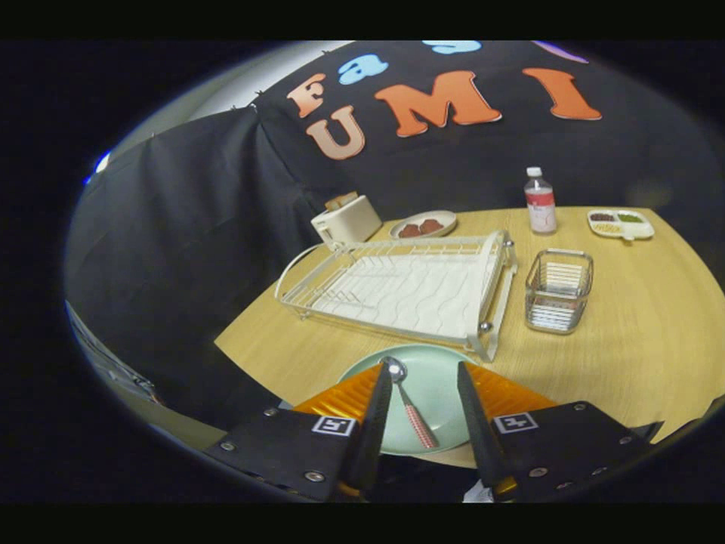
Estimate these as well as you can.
Query: Which is nearer to the camera, would you say: the plate at (446,378) or the white dish rack at (408,290)?
Result: The plate.
Query: What distance separates the spoon at (408,403) from the camera?
Result: Approx. 251 mm.
Query: Distance of the surface at (577,415) from the lens?
Result: Approx. 50 mm.
Query: How big is the depth gap between the surface at (315,196) and the surface at (568,365)?
Result: Approx. 937 mm.
Query: Along the viewing direction, how far away is the surface at (578,192)?
Result: Approx. 468 mm.
Query: How do the surface at (508,408) and the surface at (353,180) compare, which is closer to the camera?
Result: The surface at (508,408).
